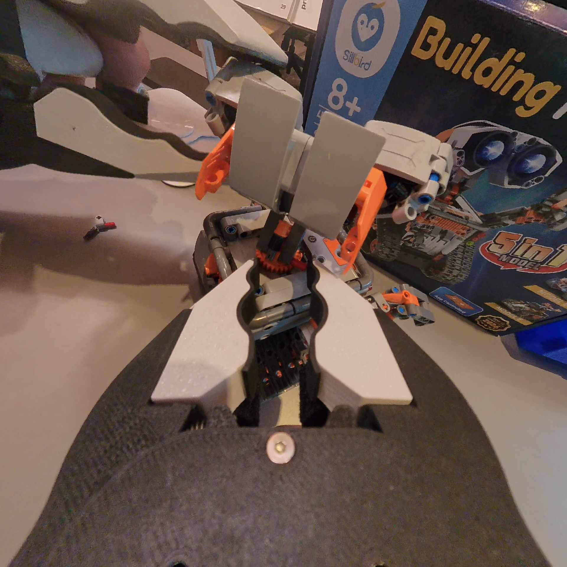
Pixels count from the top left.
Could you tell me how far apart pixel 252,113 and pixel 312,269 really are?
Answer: approx. 7 cm
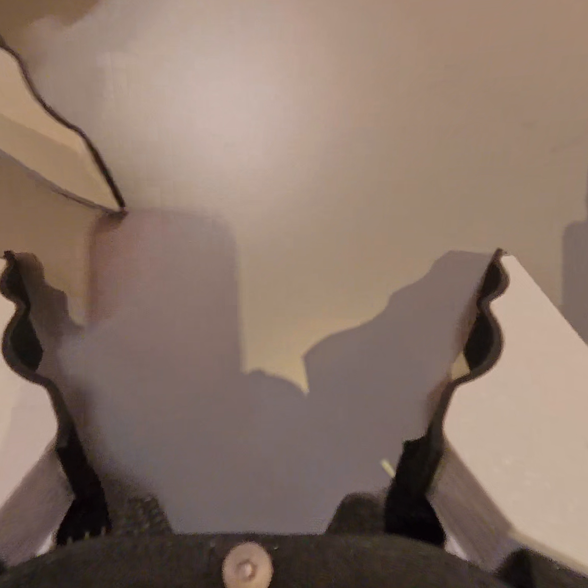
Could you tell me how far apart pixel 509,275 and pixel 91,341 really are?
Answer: approx. 12 cm
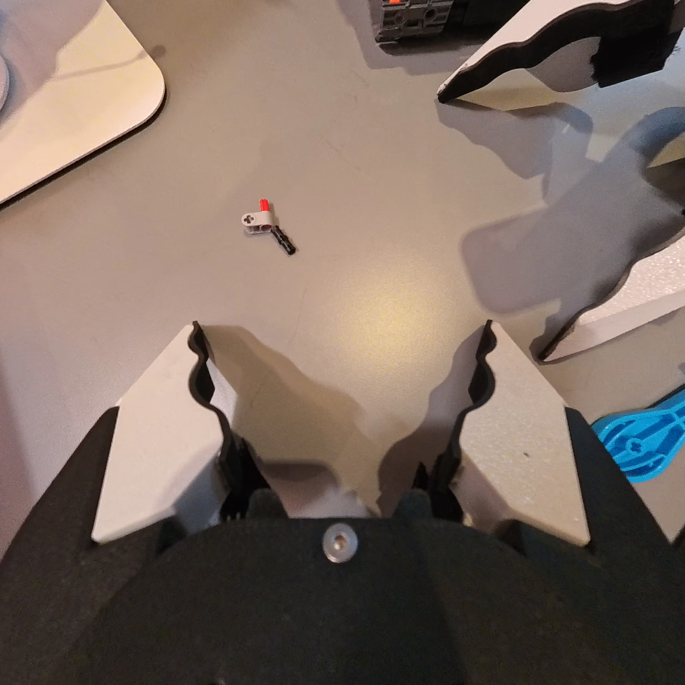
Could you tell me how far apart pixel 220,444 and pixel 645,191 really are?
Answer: approx. 24 cm
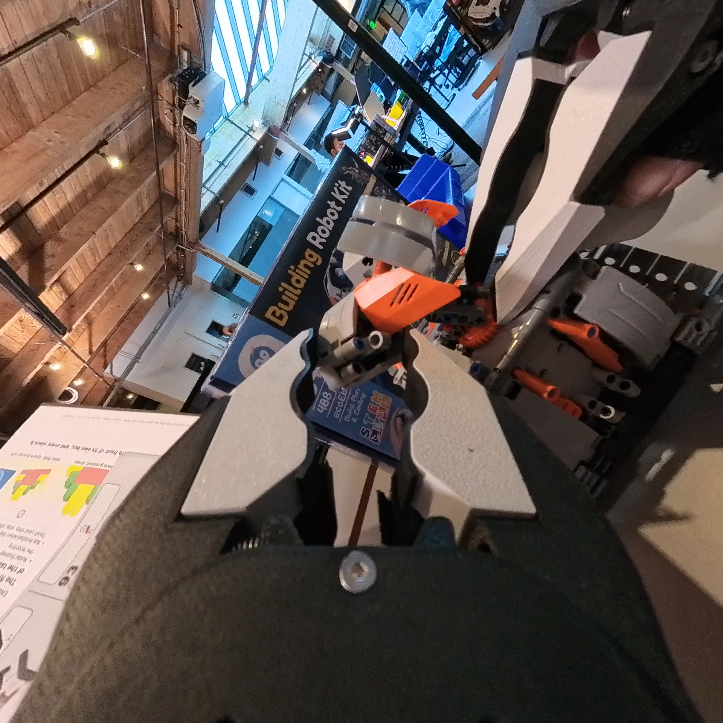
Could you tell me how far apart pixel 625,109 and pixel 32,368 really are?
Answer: approx. 615 cm
